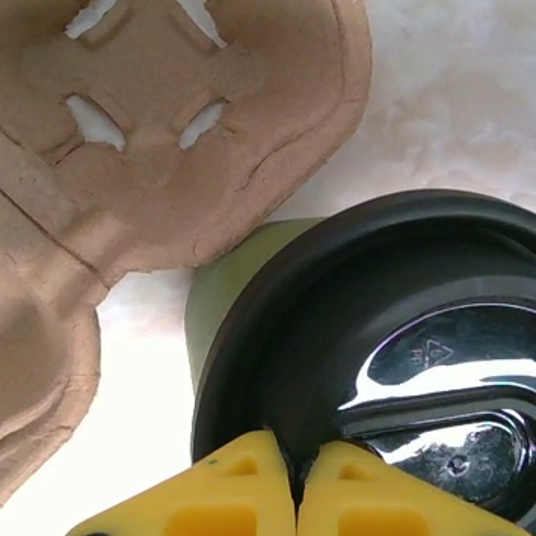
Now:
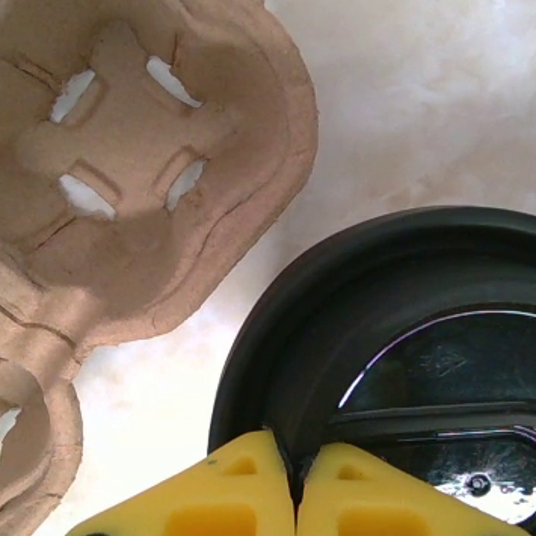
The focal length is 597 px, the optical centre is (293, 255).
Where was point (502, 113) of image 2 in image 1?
[467, 45]
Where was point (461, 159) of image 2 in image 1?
[432, 85]
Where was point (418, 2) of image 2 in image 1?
out of view
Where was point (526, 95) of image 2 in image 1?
[487, 30]
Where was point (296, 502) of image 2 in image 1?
on the gripper
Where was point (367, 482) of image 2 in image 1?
on the gripper
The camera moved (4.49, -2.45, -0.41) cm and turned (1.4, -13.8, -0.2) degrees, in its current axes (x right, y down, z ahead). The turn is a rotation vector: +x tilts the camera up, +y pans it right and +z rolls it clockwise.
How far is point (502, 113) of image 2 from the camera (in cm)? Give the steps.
Match in image 1: (467, 45)
Lens distortion: small
Corrected for the turn = (467, 45) rotated by (-1.4, 13.8, 0.2) degrees = (637, 40)
Shift in x = 637 − 502 = 135 px
Pixels from centre = 637 − 293 = 344 px
Depth = (focal length × move right − pixels from centre × move ahead) / shift = (597 × 4.49 − 344 × (-0.41)) / 135 = (2680.53 − (-141.04)) / 135 = 2821.57 / 135 = 20.9 cm
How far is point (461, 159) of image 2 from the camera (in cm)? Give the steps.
Match in image 1: (432, 85)
Lens distortion: small
Corrected for the turn = (432, 85) rotated by (-1.4, 13.8, 0.2) degrees = (595, 87)
Shift in x = 595 − 461 = 134 px
Pixels from centre = 595 − 293 = 302 px
Depth = (focal length × move right − pixels from centre × move ahead) / shift = (597 × 4.49 − 302 × (-0.41)) / 134 = (2680.53 − (-123.82)) / 134 = 2804.35 / 134 = 20.9 cm
